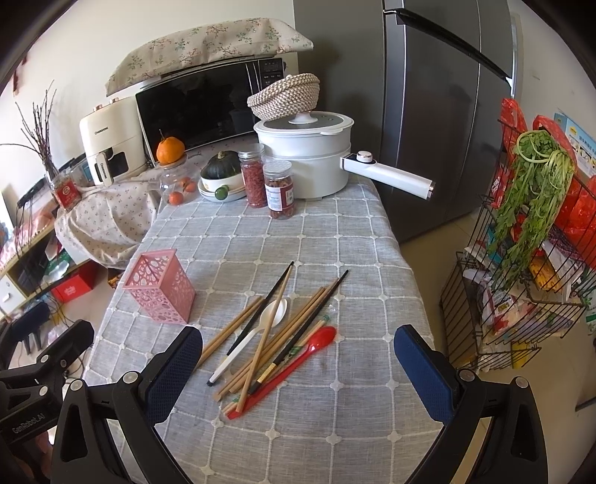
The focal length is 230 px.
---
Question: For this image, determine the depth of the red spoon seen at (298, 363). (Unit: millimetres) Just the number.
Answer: 278

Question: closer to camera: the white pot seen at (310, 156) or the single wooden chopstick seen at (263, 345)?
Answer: single wooden chopstick

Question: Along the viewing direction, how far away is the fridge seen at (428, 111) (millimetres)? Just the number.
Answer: 447

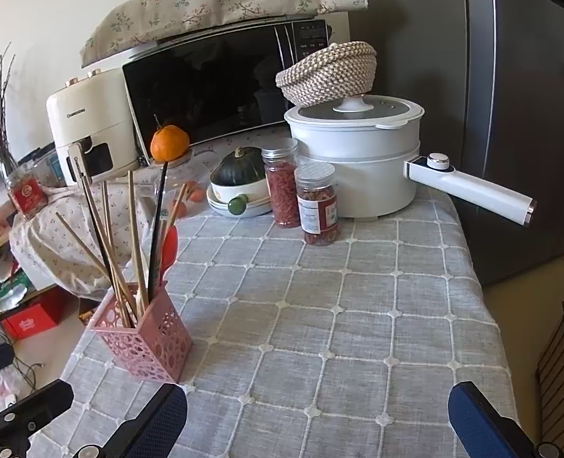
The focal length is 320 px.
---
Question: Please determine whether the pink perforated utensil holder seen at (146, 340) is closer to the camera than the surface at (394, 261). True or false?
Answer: true

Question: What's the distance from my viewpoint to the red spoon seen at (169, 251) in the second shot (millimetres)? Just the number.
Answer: 309

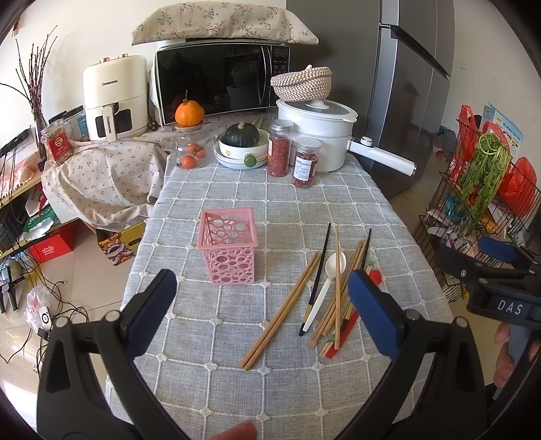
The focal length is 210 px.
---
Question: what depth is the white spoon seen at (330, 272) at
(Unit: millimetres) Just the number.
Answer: 326

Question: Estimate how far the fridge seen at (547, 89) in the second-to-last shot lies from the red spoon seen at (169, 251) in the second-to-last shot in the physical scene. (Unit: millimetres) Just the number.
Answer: 718

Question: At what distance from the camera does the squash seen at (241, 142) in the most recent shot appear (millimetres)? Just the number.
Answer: 533

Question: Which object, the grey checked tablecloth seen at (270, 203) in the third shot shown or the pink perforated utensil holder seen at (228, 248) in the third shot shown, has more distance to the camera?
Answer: grey checked tablecloth

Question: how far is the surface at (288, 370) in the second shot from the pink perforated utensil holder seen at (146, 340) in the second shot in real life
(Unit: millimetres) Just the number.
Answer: 154

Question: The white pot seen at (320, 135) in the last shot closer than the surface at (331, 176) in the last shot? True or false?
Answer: true

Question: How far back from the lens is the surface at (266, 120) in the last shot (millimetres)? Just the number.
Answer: 746

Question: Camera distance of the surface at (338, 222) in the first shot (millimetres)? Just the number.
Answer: 470

